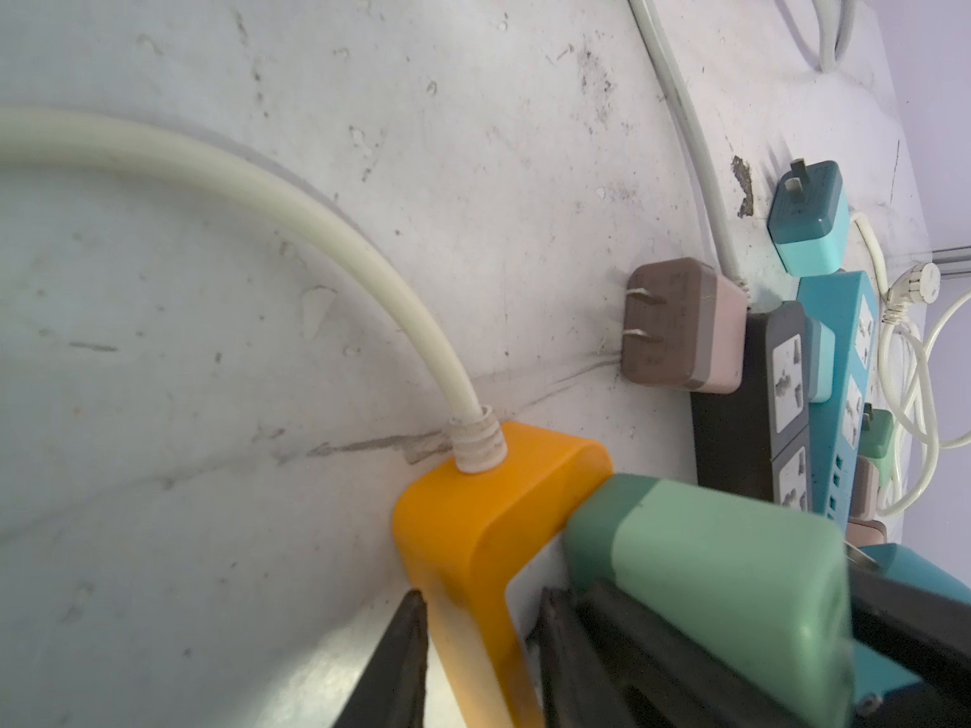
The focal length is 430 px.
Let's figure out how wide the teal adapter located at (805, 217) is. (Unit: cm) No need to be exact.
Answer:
It's about 4 centimeters across.
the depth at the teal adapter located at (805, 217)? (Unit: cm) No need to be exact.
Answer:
Close to 23 centimeters.
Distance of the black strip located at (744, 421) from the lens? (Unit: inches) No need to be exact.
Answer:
Its depth is about 7 inches.
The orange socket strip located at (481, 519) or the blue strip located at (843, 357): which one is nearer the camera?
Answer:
The orange socket strip, I think.
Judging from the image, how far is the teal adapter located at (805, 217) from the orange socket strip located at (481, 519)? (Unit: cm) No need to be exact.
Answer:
Roughly 24 centimeters.
